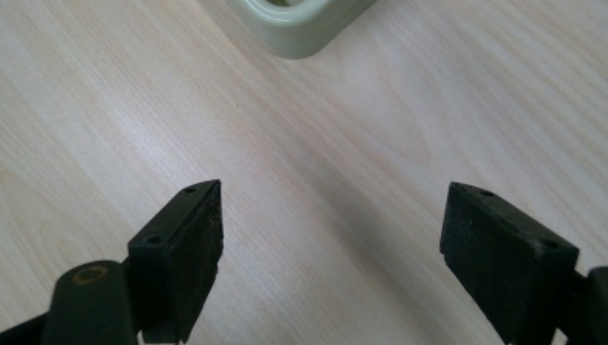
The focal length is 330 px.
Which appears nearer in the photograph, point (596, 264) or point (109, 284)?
point (109, 284)

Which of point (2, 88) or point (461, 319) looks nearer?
point (461, 319)

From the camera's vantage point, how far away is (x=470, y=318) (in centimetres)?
15.3

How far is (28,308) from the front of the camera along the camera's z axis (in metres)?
0.172

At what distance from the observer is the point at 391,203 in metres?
0.156

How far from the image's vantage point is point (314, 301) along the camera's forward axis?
6.27 inches

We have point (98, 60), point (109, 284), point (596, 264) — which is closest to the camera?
point (109, 284)

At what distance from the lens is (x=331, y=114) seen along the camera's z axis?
0.521ft

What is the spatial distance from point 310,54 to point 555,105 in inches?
4.45

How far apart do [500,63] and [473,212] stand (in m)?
0.102

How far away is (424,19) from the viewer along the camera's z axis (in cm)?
15.5

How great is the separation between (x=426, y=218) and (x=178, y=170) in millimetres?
122

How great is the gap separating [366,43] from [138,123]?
0.391ft

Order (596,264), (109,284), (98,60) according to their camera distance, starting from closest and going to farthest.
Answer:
1. (109,284)
2. (596,264)
3. (98,60)

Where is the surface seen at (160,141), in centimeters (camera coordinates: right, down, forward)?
(-7.2, -1.5, 16.6)

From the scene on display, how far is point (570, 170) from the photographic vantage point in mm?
149

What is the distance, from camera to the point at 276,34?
13.8cm

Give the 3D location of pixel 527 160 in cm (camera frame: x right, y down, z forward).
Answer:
(10.1, -0.6, 15.1)

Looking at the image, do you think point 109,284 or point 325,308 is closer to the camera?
point 109,284

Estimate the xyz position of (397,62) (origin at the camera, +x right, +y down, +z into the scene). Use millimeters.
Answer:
(44, -51, 156)

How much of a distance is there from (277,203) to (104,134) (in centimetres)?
9.6

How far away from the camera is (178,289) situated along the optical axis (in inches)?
2.71

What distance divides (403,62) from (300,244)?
0.098 meters
